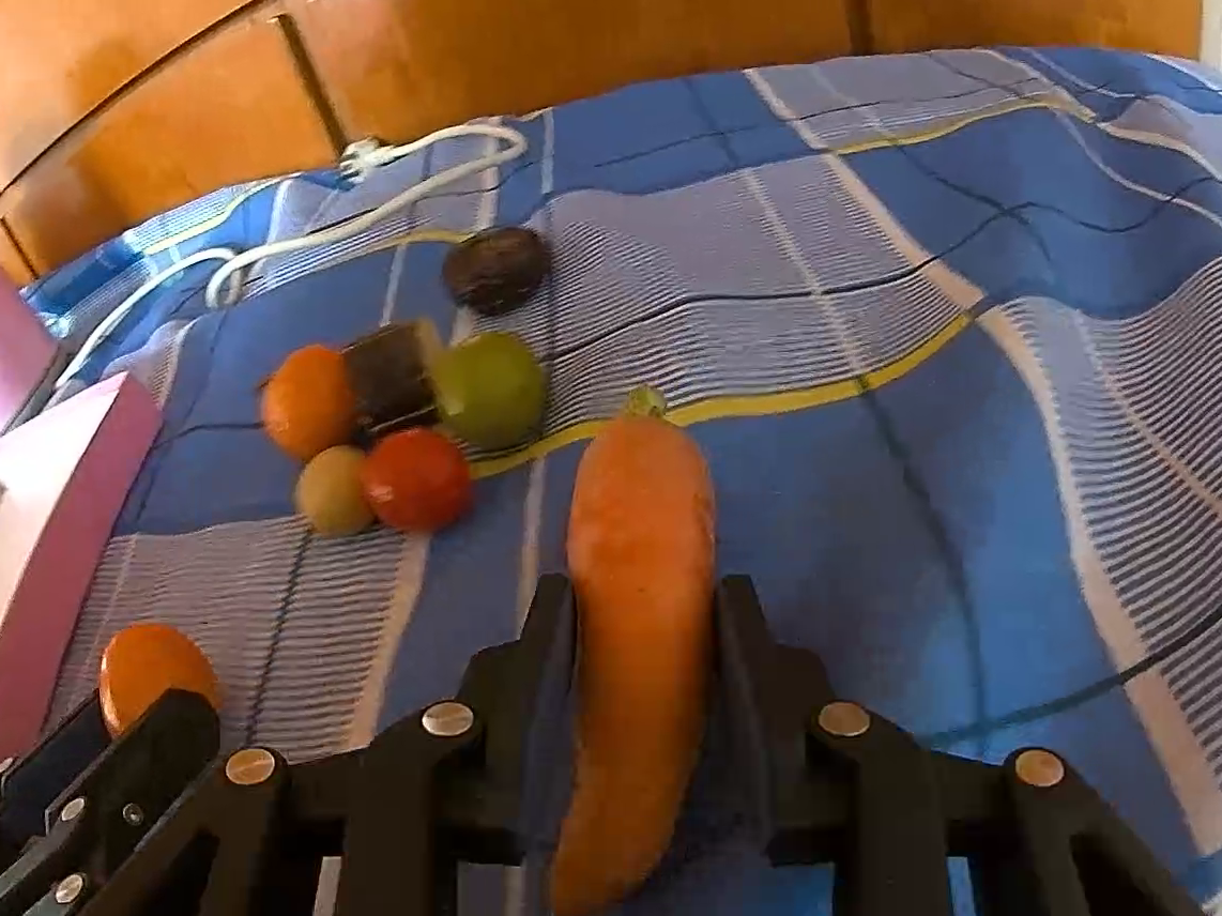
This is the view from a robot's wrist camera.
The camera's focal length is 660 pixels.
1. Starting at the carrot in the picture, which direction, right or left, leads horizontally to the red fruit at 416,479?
left
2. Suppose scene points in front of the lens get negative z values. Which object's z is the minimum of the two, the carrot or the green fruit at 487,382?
the green fruit
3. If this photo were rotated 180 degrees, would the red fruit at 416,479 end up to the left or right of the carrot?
right
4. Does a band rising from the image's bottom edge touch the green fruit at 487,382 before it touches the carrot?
no
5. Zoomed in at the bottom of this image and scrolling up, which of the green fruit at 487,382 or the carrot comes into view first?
the carrot
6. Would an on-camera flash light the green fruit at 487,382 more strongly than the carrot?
no
